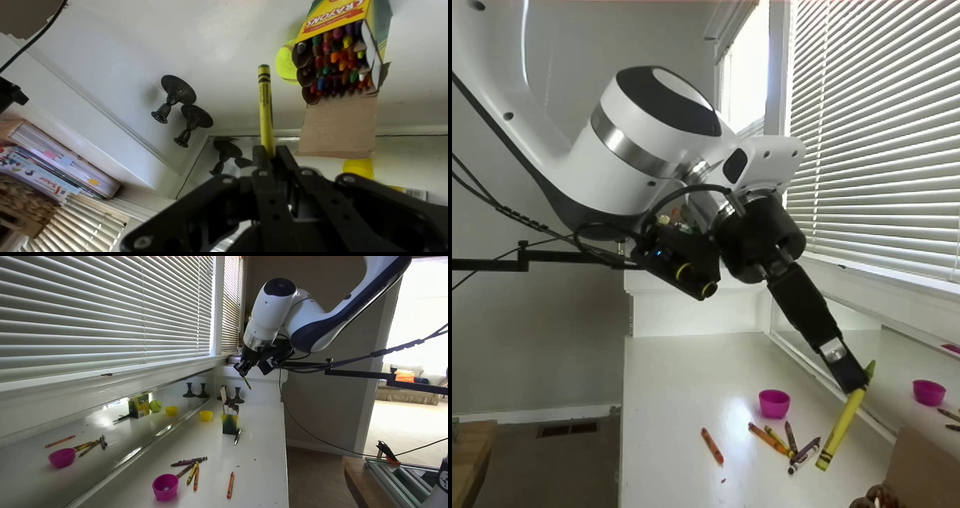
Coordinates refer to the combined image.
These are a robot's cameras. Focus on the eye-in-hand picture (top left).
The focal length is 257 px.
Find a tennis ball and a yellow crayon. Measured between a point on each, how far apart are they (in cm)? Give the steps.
Tennis ball: pixel (286, 63), depth ≈ 34.1 cm
Yellow crayon: pixel (266, 109), depth ≈ 17.3 cm
Offset across the image ≈ 9.1 cm
Depth offset = 34.1 - 17.3 = 16.8 cm
Straight-line distance = sqrt(offset across the image^2 + depth offset^2) = sqrt(9.1^2 + 16.8^2) = 19.1 cm
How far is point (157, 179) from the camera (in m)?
0.602
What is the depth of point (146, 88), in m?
0.611
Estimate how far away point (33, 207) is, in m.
0.780
